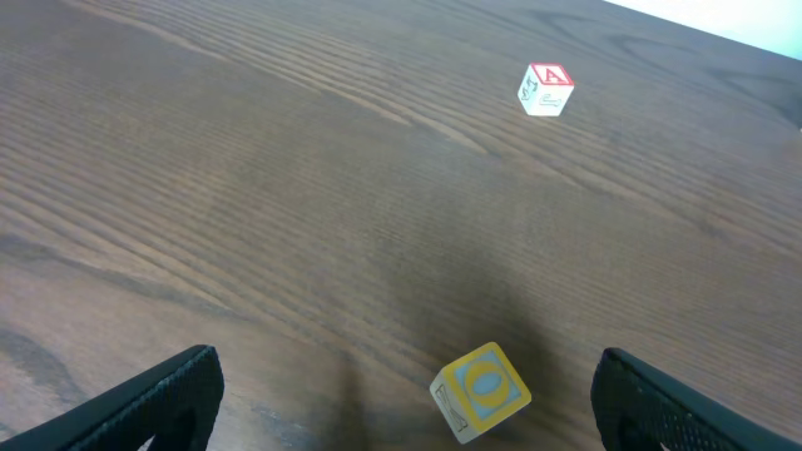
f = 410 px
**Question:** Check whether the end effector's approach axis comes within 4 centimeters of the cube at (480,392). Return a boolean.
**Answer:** false

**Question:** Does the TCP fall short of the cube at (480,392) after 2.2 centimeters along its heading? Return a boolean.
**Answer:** true

